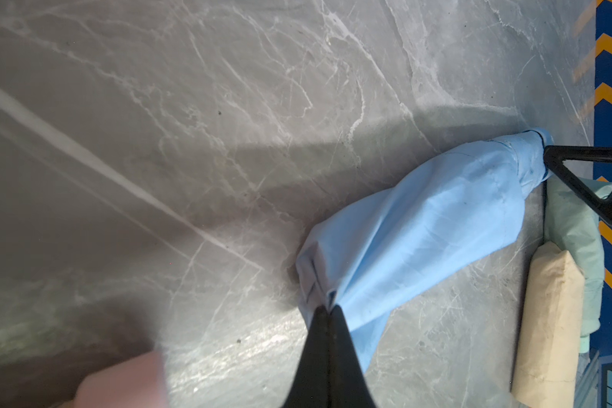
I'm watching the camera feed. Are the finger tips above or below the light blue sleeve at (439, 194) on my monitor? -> below
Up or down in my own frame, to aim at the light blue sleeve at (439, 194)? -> up
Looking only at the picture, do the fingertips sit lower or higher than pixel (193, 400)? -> higher
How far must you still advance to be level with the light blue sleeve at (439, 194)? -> 62 mm
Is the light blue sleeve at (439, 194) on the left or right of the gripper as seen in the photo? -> right
